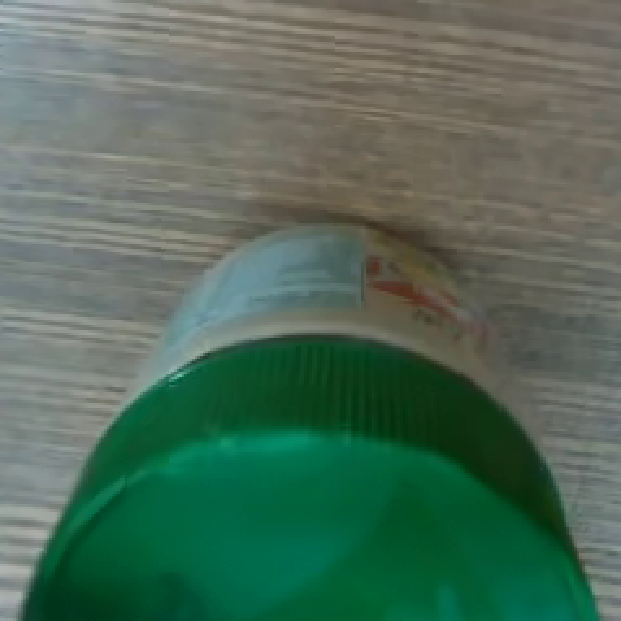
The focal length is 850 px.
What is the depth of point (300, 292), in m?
0.121
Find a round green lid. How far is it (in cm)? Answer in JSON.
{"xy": [310, 578], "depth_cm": 8.3}
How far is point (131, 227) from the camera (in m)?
0.165
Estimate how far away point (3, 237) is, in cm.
16.7
